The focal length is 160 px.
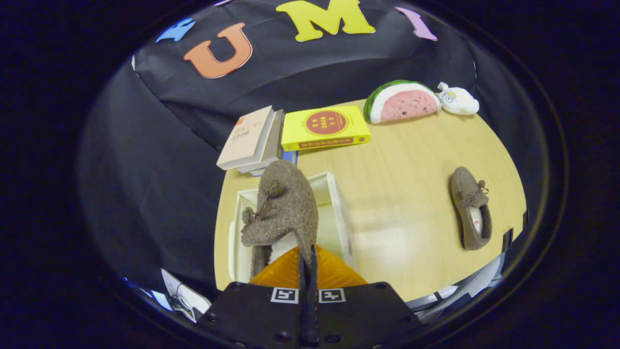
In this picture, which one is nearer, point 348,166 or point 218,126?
point 348,166

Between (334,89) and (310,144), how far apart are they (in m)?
0.422

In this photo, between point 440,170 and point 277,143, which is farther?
point 277,143

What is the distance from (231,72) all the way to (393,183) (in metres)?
0.834

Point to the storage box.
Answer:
(334, 213)

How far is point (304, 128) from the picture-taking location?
478 millimetres

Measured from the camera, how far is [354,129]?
44.9 cm

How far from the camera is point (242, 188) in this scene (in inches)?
20.89

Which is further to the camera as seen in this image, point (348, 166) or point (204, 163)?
point (204, 163)

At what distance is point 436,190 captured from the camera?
30.3 cm

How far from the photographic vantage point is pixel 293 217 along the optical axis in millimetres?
134

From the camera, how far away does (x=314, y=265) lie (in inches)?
3.94

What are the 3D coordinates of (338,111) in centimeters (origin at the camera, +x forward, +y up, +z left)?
(50.9, 25.4, -9.9)

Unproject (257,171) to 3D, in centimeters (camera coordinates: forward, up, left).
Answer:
(50.4, 1.2, 17.3)

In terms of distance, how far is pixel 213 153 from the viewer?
2.860 feet

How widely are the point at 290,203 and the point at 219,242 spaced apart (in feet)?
1.555

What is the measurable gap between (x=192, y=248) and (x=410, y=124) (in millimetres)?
1263

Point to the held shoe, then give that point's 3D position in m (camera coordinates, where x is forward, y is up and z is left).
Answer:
[283, 207], at (0.143, -0.035, 0.025)

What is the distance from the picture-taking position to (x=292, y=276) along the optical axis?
8.5 centimetres
